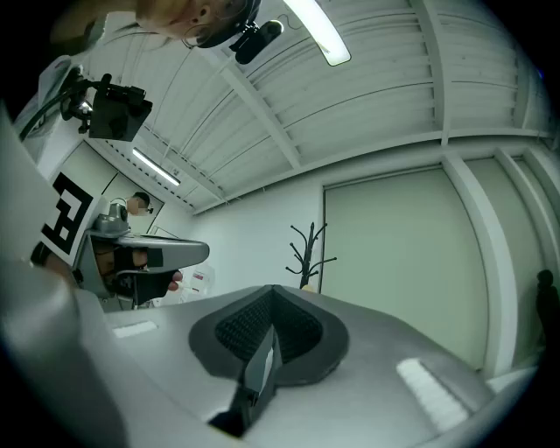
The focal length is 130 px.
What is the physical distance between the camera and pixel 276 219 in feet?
5.854

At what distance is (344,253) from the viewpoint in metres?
1.219

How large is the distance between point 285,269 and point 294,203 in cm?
86.4

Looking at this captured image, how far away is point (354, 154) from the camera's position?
4.537 feet

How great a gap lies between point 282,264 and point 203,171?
2478mm

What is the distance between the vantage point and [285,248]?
145.0cm

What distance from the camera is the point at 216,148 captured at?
1940mm

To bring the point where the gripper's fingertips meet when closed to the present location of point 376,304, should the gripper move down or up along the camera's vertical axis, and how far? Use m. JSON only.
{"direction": "down", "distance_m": 0.623}

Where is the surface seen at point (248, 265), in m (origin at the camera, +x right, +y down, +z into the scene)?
(-0.374, 0.573, 1.648)

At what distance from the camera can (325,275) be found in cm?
122.0

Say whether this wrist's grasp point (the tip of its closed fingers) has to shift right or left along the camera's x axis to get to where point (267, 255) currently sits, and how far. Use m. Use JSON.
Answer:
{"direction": "left", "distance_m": 0.118}

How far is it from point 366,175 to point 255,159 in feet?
5.473

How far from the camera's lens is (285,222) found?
1.658m

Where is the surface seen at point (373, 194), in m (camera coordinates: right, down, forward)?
(1.111, -0.313, 1.325)

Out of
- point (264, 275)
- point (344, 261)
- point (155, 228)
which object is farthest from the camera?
point (155, 228)

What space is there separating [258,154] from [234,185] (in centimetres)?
106.4

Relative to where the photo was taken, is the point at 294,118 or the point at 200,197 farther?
the point at 200,197

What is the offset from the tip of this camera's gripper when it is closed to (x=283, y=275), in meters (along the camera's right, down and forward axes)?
(0.062, 0.500, 1.194)

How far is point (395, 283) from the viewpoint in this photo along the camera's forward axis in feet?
2.676

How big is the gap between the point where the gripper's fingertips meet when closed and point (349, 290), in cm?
124.7

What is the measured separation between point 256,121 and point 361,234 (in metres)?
1.856

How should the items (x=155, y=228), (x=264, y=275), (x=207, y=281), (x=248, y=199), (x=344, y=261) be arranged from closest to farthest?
(x=344, y=261) → (x=264, y=275) → (x=207, y=281) → (x=248, y=199) → (x=155, y=228)

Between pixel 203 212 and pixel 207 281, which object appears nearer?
pixel 207 281

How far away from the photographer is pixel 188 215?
13.291ft

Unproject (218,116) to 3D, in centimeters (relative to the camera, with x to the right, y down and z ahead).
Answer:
(-82.4, -145.7, 145.7)

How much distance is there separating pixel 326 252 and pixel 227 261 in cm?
149.2

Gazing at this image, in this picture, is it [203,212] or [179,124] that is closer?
[179,124]
